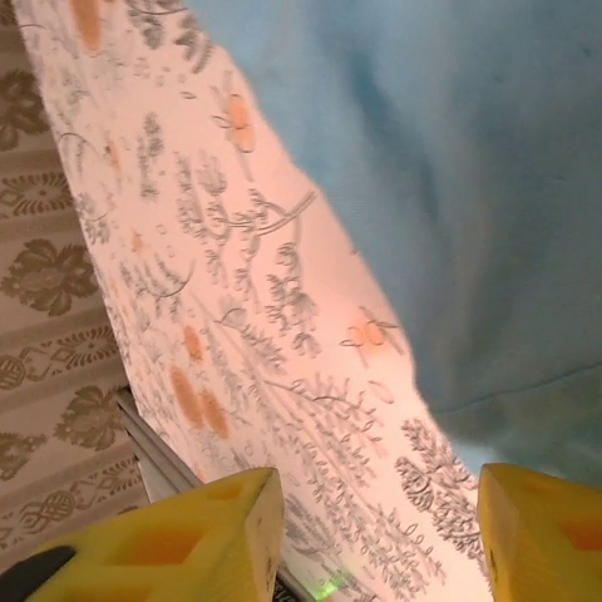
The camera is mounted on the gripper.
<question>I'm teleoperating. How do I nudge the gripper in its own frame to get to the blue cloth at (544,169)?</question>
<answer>Right: 2.7 centimetres, up: 5.7 centimetres, forward: 1.2 centimetres.</answer>
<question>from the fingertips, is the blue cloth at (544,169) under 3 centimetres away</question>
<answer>No.</answer>
